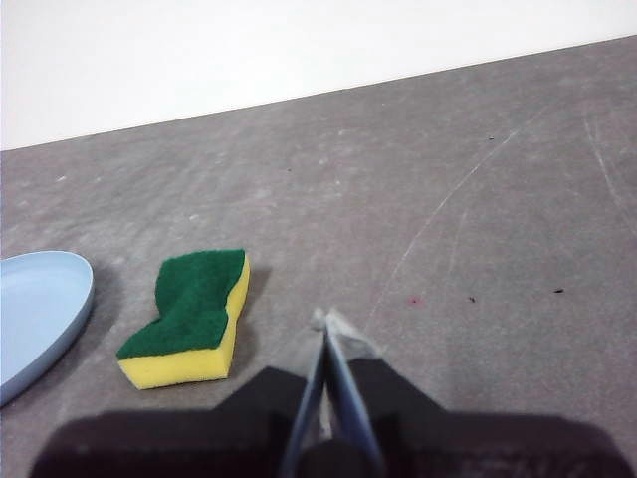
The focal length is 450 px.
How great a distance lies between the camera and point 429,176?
44.1cm

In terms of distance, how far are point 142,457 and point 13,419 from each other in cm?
31.1

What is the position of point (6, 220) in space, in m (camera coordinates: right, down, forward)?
(-0.407, -0.022, 0.573)

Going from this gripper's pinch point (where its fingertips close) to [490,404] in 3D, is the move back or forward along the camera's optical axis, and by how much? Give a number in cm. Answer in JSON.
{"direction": "forward", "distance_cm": 9.7}

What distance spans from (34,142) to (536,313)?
3.058ft

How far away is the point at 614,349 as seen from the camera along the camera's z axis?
24.3 centimetres

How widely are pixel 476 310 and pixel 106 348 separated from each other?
26.1 cm

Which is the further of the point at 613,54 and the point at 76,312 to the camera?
the point at 613,54

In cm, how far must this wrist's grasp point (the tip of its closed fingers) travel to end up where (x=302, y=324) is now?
17.8

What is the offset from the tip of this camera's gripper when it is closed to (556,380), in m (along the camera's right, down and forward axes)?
(0.120, 0.048, 0.101)

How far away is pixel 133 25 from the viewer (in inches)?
28.69

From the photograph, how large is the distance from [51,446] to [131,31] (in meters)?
0.821

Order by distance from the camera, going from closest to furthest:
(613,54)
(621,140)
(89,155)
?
(621,140) < (613,54) < (89,155)

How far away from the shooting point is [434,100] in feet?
2.025

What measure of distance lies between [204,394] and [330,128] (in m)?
0.420

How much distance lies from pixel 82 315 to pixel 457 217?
303 mm

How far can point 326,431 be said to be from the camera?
193 millimetres

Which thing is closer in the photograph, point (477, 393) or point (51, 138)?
point (477, 393)

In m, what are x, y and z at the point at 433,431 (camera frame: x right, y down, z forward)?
(0.013, 0.024, 0.055)

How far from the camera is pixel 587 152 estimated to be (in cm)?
41.4

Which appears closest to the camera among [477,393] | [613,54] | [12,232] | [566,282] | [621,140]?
[477,393]

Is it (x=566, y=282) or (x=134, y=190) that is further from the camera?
(x=134, y=190)

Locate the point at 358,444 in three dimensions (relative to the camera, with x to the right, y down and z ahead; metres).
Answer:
(0.006, 0.039, 0.085)

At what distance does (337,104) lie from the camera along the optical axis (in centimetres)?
69.4

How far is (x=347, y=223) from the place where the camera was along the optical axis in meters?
0.401

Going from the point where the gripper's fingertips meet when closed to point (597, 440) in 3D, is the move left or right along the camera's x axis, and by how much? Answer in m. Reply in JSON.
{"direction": "right", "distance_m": 0.033}

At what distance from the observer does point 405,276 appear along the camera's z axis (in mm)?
326
